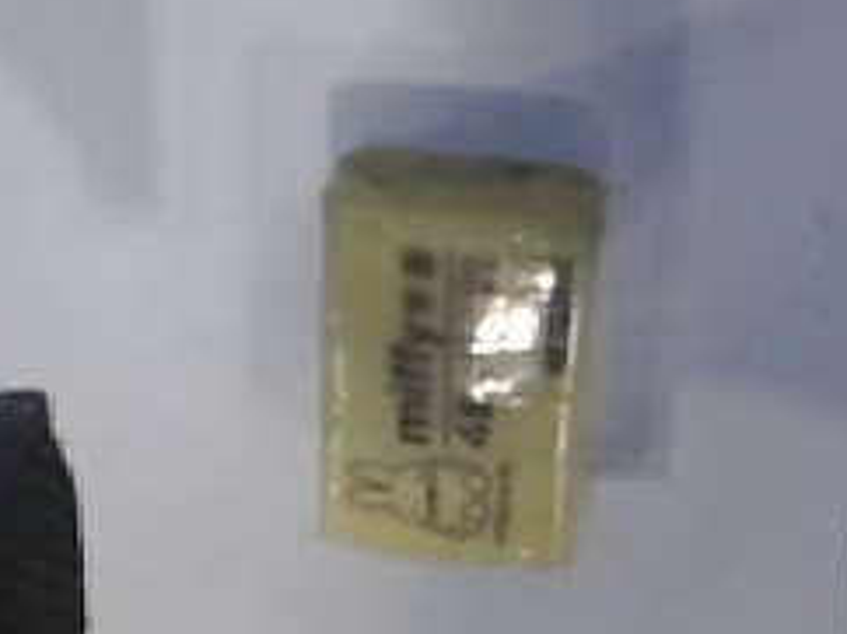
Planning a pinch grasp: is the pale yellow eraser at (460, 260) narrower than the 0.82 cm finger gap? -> nope
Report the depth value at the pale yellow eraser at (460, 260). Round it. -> around 13 cm
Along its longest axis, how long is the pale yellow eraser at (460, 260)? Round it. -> around 3 cm
